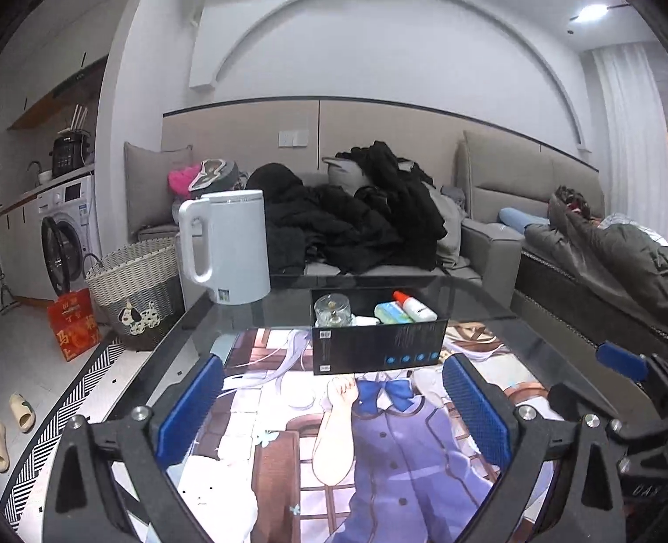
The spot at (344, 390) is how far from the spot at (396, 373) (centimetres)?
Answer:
My estimate is 7.5 centimetres.
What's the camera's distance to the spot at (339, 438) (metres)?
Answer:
0.232 metres.
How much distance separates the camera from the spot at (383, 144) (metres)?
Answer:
Roughly 1.305 metres from the viewpoint.
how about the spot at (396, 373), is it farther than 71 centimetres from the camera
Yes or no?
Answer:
No
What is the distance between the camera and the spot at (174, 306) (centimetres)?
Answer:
Looks like 102.8 centimetres.
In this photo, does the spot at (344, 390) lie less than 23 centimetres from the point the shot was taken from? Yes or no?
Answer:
No
